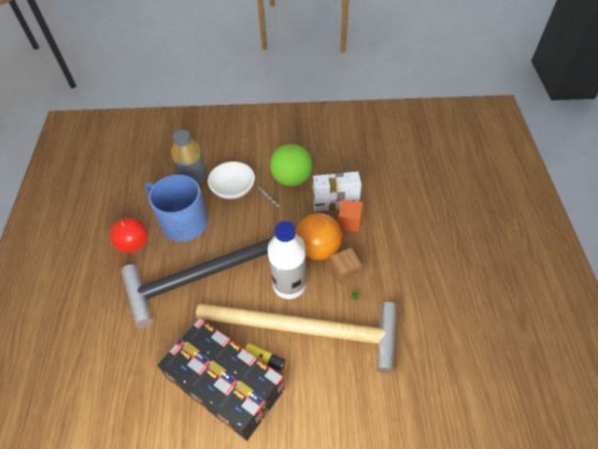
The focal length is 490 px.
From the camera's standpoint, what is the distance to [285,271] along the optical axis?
2.478ft

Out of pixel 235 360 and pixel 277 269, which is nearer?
pixel 235 360

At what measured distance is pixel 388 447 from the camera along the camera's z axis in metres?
0.69

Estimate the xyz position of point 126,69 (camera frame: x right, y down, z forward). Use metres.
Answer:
(-0.795, -0.715, 2.298)

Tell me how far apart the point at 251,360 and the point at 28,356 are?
0.36m

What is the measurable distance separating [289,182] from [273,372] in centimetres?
37.7

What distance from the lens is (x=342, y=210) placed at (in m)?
0.89

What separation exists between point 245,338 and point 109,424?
0.742ft

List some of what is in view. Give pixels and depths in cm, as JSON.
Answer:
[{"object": "cube", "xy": [349, 215], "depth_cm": 87.9}, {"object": "bowl", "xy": [231, 180], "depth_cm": 98.2}, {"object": "mug", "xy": [177, 199], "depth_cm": 93.6}, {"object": "box", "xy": [335, 190], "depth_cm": 88.9}]

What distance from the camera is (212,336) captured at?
73.1cm

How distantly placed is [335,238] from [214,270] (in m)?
0.22

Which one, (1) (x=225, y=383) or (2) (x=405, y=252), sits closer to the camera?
(1) (x=225, y=383)

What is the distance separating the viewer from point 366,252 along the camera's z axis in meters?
0.88

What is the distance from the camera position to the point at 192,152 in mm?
907

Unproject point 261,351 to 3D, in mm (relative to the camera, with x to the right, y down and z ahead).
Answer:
(-58, 196, 759)

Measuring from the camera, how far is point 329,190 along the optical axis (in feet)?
2.91

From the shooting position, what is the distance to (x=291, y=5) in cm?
259.7

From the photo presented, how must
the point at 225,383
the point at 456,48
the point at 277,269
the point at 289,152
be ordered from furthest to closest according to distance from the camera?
the point at 456,48, the point at 289,152, the point at 277,269, the point at 225,383
